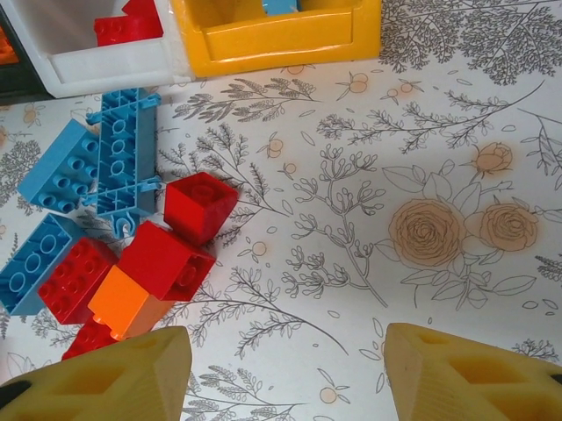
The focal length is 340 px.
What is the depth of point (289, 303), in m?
0.20
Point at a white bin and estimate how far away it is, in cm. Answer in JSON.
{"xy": [105, 66], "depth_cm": 23.6}
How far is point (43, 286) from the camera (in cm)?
22.0
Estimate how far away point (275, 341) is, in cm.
19.5
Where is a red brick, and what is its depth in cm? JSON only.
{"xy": [200, 203], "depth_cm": 19.9}
